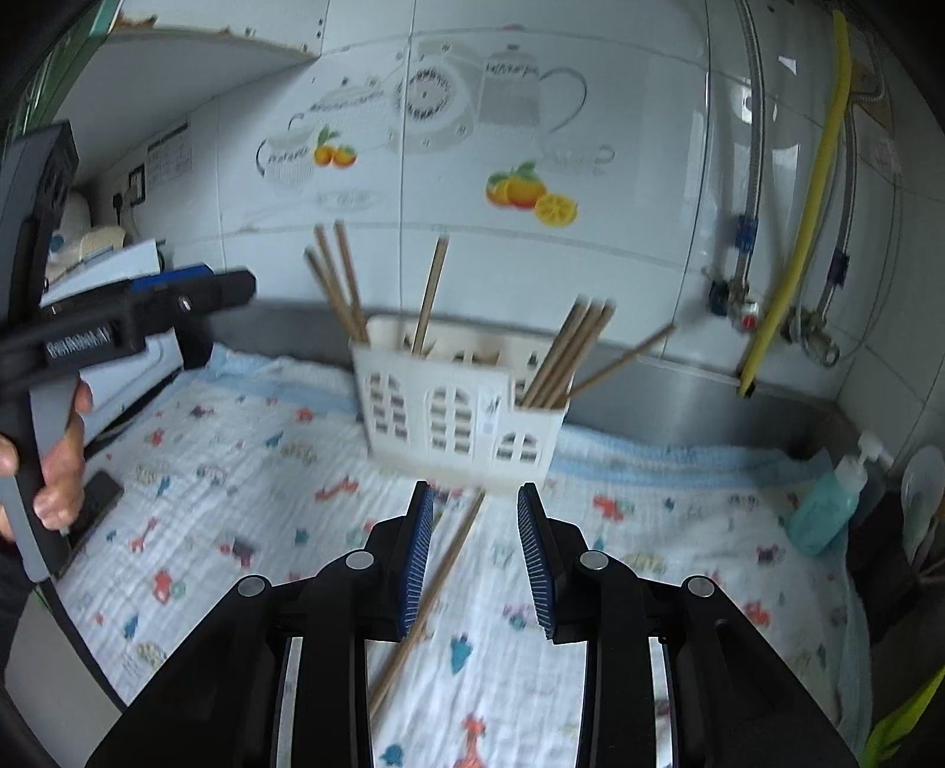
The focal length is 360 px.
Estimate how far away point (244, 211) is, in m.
0.408
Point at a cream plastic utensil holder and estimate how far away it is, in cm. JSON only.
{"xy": [444, 417], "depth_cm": 31.4}
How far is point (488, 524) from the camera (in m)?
0.323
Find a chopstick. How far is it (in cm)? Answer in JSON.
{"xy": [434, 267], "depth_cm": 23.2}
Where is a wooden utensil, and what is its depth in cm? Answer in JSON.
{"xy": [431, 593], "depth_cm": 25.9}
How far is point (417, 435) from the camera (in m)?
0.337
